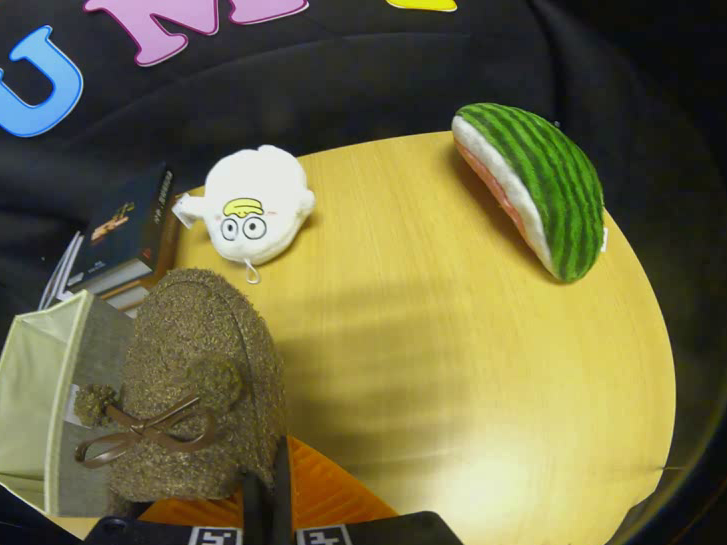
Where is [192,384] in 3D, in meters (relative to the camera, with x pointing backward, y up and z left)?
(-0.103, -0.048, 0.062)

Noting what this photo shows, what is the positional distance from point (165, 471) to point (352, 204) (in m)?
0.47

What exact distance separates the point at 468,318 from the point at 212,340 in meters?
0.28

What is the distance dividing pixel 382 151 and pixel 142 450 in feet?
2.03

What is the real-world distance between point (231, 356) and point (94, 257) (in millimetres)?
423

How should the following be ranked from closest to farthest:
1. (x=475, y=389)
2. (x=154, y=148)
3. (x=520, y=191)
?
(x=475, y=389), (x=520, y=191), (x=154, y=148)

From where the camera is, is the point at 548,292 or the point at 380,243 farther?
the point at 380,243

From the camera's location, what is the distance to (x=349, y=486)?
0.297 feet

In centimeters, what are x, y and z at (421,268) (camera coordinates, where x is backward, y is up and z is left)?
(-39.7, 0.7, -7.1)

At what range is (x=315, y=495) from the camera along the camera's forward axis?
0.08 meters

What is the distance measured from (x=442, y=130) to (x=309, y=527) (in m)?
0.83

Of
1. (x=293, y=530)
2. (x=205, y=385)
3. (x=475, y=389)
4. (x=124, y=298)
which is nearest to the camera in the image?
(x=293, y=530)

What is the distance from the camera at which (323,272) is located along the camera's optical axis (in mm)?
422

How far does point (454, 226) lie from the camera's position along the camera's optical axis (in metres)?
0.43

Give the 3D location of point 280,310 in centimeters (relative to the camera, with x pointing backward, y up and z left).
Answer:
(-39.4, -5.4, 10.2)

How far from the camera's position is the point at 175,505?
2.55 inches

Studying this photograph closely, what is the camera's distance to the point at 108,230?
1.315 feet

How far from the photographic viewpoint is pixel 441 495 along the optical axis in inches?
8.89

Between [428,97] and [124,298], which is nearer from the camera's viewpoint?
[124,298]

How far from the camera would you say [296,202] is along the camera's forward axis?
0.42 meters

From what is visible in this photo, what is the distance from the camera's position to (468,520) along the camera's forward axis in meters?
0.20

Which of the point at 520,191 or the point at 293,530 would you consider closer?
the point at 293,530

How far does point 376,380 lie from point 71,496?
319 millimetres
